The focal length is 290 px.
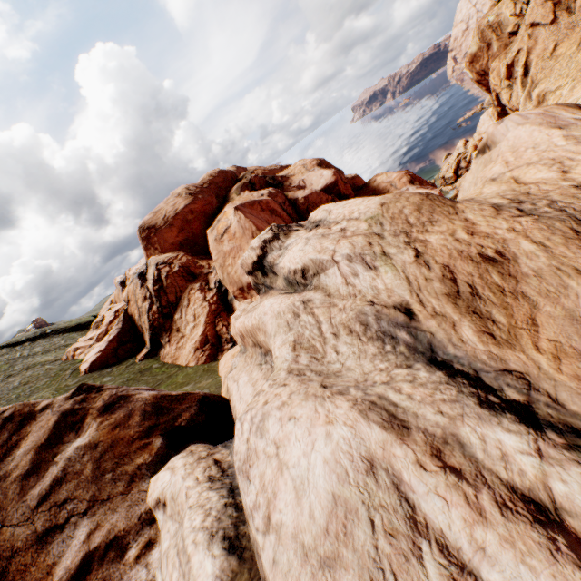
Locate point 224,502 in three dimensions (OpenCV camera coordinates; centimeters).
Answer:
(-57, 185, 253)

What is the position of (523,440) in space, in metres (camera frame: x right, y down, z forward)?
(1.30, 0.84, 1.62)

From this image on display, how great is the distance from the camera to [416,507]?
1530 mm

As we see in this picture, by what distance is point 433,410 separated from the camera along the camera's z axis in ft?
6.23

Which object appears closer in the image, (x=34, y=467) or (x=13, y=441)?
(x=34, y=467)

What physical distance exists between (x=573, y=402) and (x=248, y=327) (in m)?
3.46

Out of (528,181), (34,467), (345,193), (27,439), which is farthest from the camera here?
(345,193)

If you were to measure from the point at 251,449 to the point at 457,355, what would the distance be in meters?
1.70

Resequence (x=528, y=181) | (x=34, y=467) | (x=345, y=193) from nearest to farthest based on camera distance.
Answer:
(x=528, y=181) < (x=34, y=467) < (x=345, y=193)

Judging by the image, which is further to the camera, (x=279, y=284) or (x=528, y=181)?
(x=279, y=284)

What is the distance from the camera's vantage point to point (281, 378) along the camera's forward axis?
2.75 meters

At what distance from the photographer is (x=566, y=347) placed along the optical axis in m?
1.93

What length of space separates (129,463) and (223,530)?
6.43 ft

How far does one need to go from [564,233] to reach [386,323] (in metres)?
1.57

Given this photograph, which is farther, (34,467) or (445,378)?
(34,467)

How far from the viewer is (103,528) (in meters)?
3.12

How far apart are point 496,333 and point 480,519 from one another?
124 centimetres

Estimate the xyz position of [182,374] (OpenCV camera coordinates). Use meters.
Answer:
(-11.54, 9.01, 31.17)

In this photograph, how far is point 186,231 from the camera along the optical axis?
40375 mm

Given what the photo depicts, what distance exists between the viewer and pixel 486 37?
38062 millimetres

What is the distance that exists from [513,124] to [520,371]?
3792mm

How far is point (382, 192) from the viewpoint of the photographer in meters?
44.8

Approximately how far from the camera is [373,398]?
2.06 m
